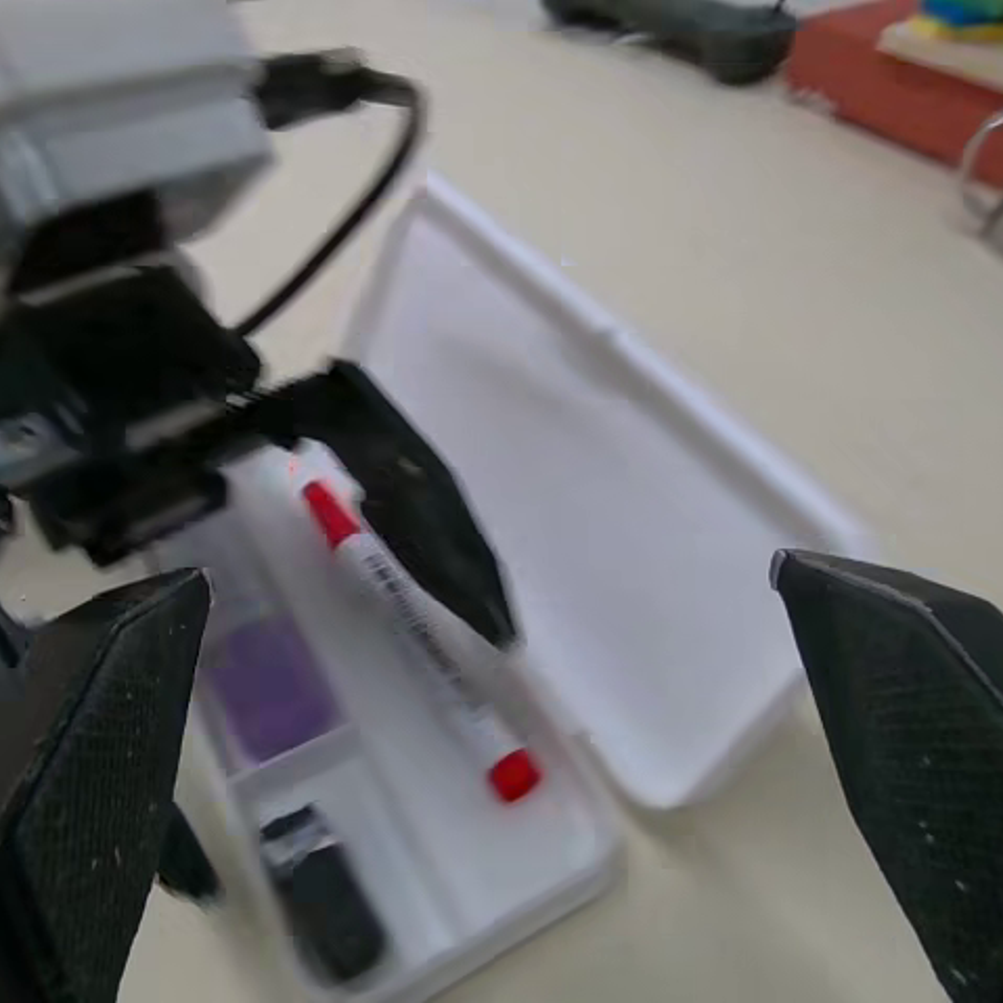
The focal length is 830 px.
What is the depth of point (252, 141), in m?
0.12
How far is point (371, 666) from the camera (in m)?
0.24
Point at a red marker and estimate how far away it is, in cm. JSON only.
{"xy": [411, 633], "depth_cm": 25.2}
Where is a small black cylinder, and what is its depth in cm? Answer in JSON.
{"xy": [327, 897], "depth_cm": 19.8}
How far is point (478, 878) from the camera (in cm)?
20.3
